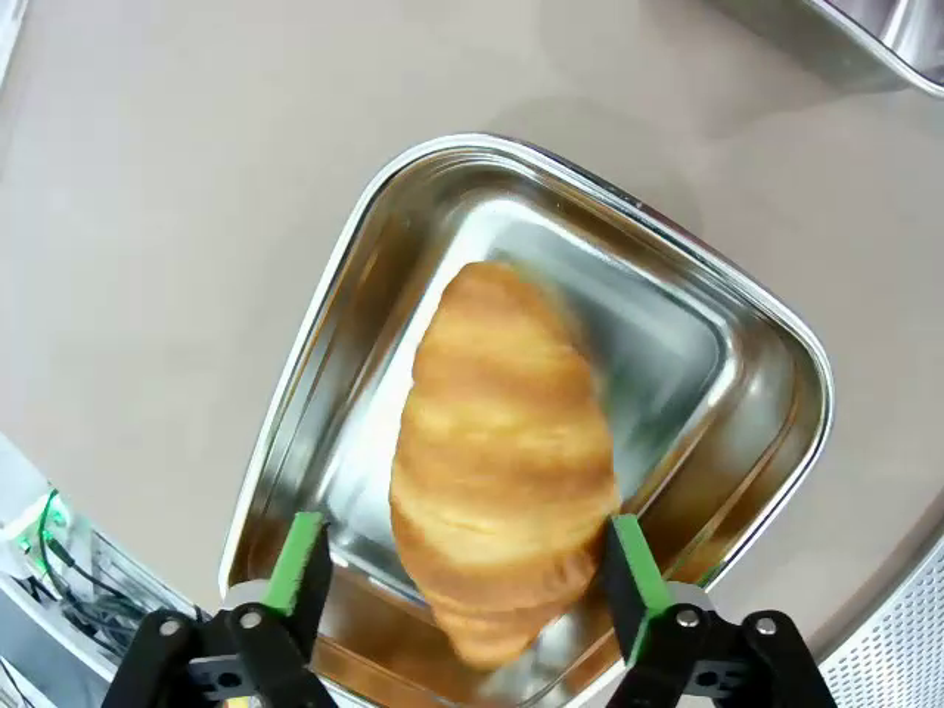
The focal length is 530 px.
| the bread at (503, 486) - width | 6.3 centimeters. |
